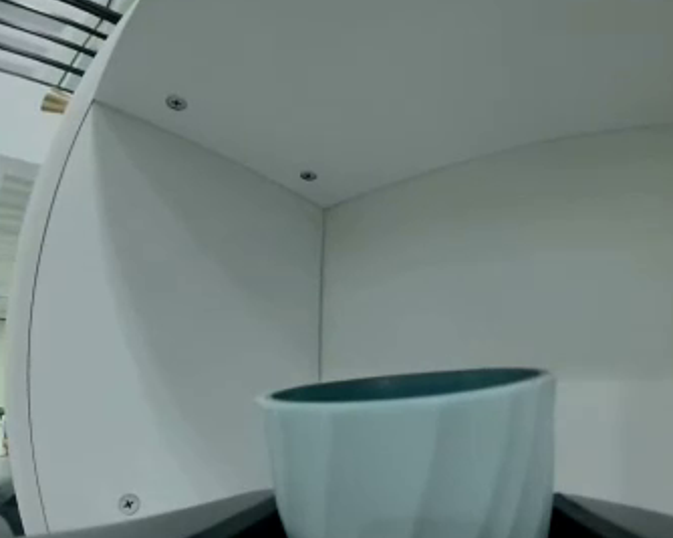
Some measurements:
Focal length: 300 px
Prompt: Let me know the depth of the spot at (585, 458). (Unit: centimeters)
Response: 12.4 cm

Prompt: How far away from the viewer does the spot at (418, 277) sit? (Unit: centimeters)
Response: 24.6 cm

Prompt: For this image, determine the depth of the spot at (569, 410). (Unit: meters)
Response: 0.142 m

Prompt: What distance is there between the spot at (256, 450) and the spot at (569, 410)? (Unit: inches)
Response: 9.4 in

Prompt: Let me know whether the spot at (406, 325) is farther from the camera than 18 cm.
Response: yes

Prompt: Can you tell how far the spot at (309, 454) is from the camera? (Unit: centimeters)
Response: 4.7 cm

